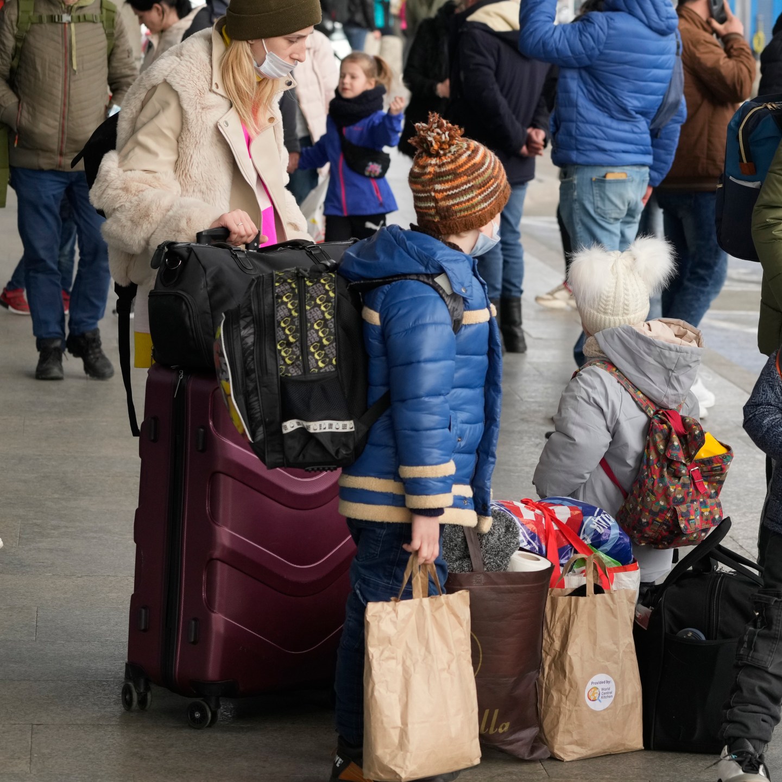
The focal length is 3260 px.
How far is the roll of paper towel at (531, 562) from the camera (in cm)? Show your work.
Endpoints: (508, 563), (551, 563)
Actual size: about 10.8 cm
Size in pixels = 551 - 508 = 43 px
Distance = focal length * actual size / size in pixels = 3260 * 10.8 / 43 = 818.8 cm
